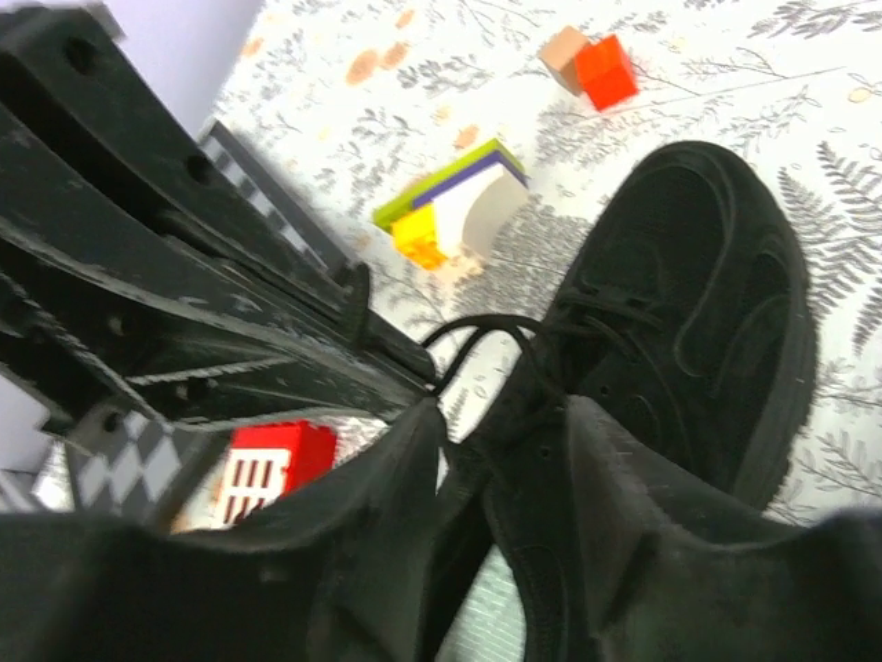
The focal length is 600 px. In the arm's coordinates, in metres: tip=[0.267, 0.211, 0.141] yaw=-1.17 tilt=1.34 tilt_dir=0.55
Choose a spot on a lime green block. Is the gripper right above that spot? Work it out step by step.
Lime green block: pixel (396, 207)
Spot straight below the gripper: (677, 489)
Error right in the image ~ -0.144 m
Error up in the image ~ 0.181 m
Image right, in the arm's axes = (cos(yaw), sin(yaw)) = (cos(-1.17), sin(-1.17)) = (0.390, -0.921)
Image up, in the arm's axes = (-sin(yaw), cos(yaw)) = (0.921, 0.390)
Move = error right * image right + error up * image up = -0.144 * (0.390, -0.921) + 0.181 * (0.921, 0.390) = (0.111, 0.203) m
New position = tip + move = (0.267, 0.211) + (0.111, 0.203) = (0.378, 0.414) m
Distance to move = sqrt(0.111**2 + 0.203**2) = 0.231 m
Lined up (within 0.02 m)? 0.231 >= 0.02, so no
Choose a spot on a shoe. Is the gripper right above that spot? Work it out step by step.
Shoe: pixel (677, 334)
Spot straight below the gripper: (677, 489)
Error right in the image ~ 0.027 m
Error up in the image ~ 0.041 m
Image right, in the arm's axes = (cos(yaw), sin(yaw)) = (cos(-1.17), sin(-1.17)) = (0.390, -0.921)
Image up, in the arm's axes = (-sin(yaw), cos(yaw)) = (0.921, 0.390)
Move = error right * image right + error up * image up = 0.027 * (0.390, -0.921) + 0.041 * (0.921, 0.390) = (0.048, -0.009) m
New position = tip + move = (0.267, 0.211) + (0.048, -0.009) = (0.315, 0.202) m
Distance to move = sqrt(0.048**2 + (-0.009)**2) = 0.049 m
Lined up (within 0.02 m)? 0.049 >= 0.02, so no
